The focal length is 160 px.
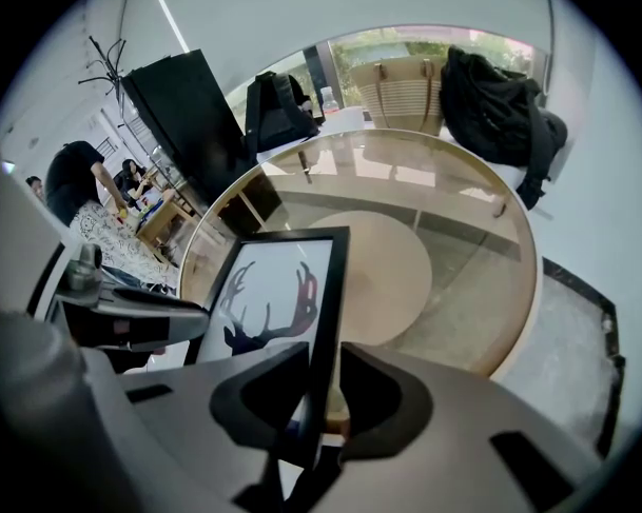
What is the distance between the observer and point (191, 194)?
31.28 inches

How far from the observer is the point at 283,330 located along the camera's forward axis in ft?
0.39

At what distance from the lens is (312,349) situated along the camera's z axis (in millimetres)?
107

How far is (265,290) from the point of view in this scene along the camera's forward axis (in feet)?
0.44

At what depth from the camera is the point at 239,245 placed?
159 millimetres

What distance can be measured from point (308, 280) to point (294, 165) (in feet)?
1.44

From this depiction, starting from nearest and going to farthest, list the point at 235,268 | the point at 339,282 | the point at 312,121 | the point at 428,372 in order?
1. the point at 428,372
2. the point at 339,282
3. the point at 235,268
4. the point at 312,121

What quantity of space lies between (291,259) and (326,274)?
34mm

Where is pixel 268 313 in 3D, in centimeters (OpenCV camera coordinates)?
(-4.5, 4.8, 12.7)

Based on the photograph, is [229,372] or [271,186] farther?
[271,186]

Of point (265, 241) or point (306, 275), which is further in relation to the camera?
point (265, 241)

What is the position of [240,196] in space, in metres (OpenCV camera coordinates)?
(-0.217, -0.163, 0.394)

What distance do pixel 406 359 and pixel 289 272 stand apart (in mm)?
105

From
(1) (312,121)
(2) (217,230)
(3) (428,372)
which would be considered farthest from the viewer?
(1) (312,121)

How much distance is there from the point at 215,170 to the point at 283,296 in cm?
83.2

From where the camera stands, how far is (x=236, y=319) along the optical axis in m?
0.13

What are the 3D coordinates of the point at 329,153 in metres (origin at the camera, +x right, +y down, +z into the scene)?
(0.024, -0.307, 0.427)

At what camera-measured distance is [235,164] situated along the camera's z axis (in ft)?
2.36

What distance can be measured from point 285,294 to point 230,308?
6.0 centimetres

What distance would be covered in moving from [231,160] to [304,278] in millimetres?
883

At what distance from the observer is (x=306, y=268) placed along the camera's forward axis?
0.13 meters

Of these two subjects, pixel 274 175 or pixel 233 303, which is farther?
pixel 274 175

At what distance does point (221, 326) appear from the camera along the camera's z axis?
133 mm
